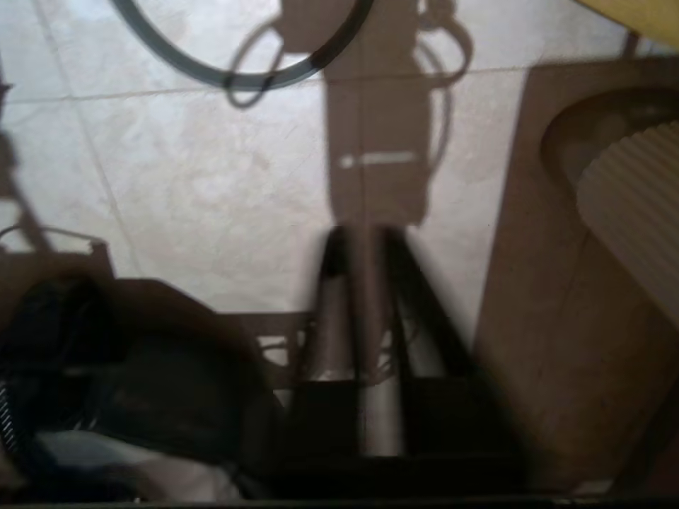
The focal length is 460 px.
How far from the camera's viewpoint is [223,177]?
0.545 metres

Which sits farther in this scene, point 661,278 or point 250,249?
point 250,249

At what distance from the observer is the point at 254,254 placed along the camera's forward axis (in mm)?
613

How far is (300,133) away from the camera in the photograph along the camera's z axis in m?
0.519

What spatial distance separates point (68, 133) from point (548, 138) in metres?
0.543

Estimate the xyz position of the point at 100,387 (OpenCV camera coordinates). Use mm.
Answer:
(-241, 133, 451)

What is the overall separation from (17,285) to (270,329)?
1.172ft

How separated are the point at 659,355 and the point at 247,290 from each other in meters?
0.717

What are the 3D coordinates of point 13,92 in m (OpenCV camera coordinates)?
(-0.344, -0.171, 0.471)

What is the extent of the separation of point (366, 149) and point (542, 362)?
51.5 centimetres

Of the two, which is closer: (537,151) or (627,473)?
(537,151)

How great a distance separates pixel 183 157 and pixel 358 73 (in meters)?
0.220

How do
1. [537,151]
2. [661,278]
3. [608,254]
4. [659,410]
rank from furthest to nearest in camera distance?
1. [659,410]
2. [608,254]
3. [537,151]
4. [661,278]

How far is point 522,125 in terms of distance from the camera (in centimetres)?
53.0

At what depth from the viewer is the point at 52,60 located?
454 mm

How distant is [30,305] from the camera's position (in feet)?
1.734

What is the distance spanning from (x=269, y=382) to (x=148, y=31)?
547mm

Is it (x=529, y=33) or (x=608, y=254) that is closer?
(x=529, y=33)

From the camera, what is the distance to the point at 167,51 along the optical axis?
1.500 ft

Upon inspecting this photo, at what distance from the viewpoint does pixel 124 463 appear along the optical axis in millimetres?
445

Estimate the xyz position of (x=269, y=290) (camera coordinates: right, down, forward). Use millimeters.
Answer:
(-102, 51, 654)

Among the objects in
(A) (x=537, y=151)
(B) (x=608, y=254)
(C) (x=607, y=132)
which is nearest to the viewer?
(C) (x=607, y=132)

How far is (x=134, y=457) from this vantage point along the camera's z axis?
441 millimetres
